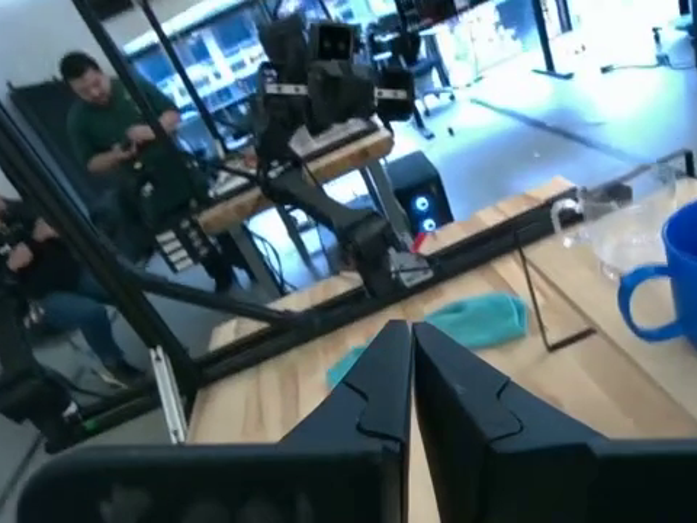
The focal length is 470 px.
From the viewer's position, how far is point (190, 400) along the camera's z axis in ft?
2.620

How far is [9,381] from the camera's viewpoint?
76.7 centimetres

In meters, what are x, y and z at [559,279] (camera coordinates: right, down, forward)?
(0.202, 0.017, 0.441)

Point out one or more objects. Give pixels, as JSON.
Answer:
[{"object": "table", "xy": [334, 172]}]

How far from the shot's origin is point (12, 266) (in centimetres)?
240.5

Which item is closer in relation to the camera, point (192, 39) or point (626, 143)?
point (626, 143)

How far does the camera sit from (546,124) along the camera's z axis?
3494 mm

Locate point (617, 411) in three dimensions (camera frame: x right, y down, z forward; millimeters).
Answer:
(272, 152, 461)

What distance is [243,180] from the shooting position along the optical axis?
193.9 cm

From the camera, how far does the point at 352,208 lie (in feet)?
2.516

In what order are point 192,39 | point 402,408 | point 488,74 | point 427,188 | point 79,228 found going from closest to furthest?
1. point 402,408
2. point 79,228
3. point 427,188
4. point 192,39
5. point 488,74

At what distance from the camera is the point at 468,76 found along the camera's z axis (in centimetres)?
434.8

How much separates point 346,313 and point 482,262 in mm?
241

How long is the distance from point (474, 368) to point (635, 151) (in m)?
3.071

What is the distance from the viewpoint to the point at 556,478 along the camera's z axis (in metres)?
0.044

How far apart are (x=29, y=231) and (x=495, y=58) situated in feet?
12.801

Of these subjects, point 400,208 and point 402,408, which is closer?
point 402,408

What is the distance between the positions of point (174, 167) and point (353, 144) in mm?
799
